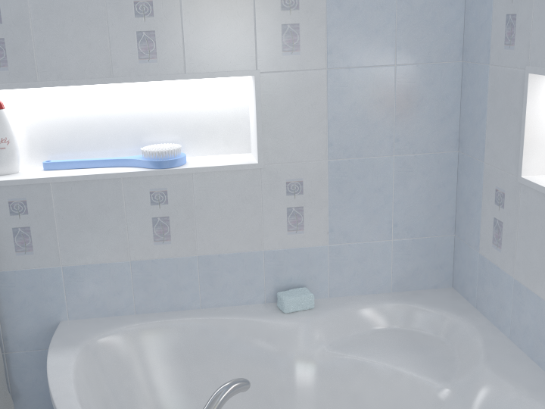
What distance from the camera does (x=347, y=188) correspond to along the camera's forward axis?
2552mm

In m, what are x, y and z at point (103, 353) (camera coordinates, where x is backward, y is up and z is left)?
(-2.39, -0.54, 0.61)

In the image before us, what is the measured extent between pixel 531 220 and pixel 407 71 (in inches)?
28.1

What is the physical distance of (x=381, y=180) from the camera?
2566 mm

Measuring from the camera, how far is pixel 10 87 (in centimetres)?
226

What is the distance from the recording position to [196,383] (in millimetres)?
2484

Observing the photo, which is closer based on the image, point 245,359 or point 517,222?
point 517,222

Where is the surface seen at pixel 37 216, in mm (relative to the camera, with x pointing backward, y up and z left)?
(-2395, -45, 853)

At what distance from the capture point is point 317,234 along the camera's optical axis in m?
2.58

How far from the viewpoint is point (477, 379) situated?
83.1 inches

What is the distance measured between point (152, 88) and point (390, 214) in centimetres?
103

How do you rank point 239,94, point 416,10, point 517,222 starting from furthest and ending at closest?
point 239,94 > point 416,10 > point 517,222

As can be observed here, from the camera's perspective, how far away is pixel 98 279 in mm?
2492

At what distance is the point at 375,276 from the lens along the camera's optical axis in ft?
8.75

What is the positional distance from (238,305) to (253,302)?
0.06 metres

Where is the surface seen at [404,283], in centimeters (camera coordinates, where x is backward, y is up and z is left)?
(-269, -31, -52)

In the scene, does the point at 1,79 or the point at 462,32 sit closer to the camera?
the point at 1,79

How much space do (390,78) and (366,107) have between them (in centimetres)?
13

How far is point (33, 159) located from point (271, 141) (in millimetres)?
913

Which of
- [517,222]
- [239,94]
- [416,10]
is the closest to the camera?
[517,222]

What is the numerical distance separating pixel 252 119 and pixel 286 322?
769 mm

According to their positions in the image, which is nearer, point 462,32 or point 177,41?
point 177,41

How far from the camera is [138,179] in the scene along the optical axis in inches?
95.2
